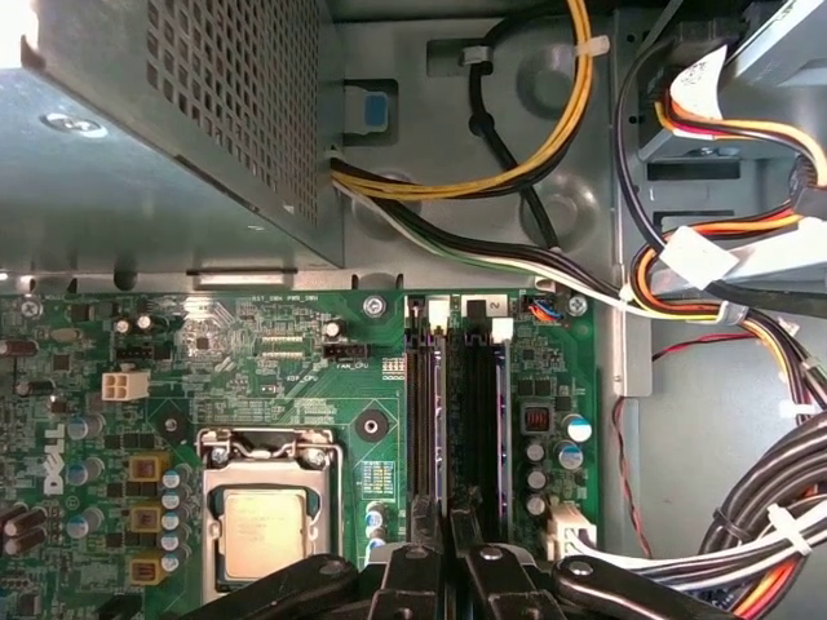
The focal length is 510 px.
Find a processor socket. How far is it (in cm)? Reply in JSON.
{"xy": [264, 522], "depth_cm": 18.1}
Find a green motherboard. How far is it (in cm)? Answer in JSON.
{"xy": [259, 362], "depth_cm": 18.9}
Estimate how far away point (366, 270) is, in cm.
19.6
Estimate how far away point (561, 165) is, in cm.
19.5
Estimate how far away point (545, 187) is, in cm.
19.5
